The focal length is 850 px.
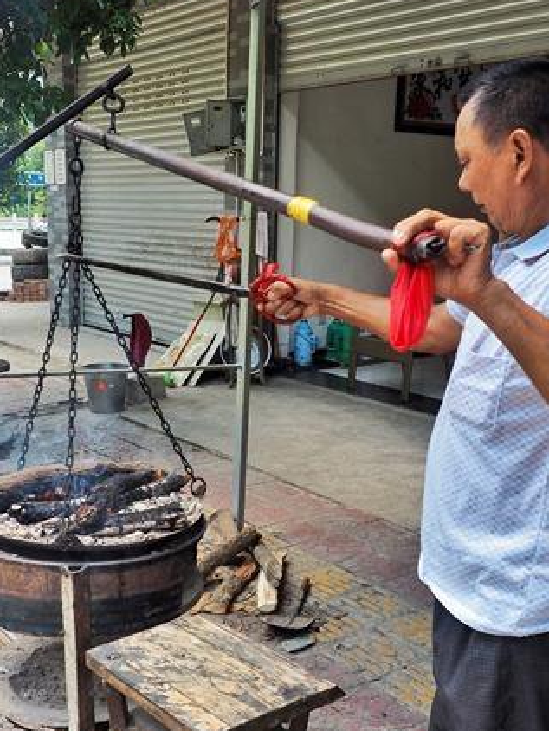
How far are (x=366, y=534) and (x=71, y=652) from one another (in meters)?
2.95

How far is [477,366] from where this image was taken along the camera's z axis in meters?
1.87

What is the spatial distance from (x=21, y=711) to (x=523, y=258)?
2111 mm

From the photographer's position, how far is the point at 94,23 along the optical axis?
577 cm

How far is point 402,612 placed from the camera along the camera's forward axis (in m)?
4.15

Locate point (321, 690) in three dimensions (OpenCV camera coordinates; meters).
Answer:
(0.12, 0.82, 2.09)

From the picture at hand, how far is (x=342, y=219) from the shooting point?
175 centimetres

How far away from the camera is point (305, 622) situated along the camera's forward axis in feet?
12.9

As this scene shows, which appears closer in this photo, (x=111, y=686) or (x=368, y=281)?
(x=111, y=686)

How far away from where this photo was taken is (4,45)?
542cm

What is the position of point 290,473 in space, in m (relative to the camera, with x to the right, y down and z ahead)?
(0.12, 0.81, 6.27)

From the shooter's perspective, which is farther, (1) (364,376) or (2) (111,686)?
(1) (364,376)

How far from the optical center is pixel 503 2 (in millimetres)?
6577

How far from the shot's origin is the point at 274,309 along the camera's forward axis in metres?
2.56

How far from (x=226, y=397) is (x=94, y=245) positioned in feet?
18.3

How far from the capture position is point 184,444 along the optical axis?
23.1 feet

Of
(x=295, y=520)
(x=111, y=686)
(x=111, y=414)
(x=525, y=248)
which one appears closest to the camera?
(x=525, y=248)

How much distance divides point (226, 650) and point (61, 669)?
3.45 feet

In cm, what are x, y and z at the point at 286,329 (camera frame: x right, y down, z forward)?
(14, -40, 974)

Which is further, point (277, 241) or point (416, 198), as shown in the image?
point (416, 198)

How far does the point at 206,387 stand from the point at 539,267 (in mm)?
7573

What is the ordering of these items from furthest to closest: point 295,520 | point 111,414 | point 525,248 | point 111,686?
point 111,414, point 295,520, point 111,686, point 525,248

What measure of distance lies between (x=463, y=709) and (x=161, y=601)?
1129 mm
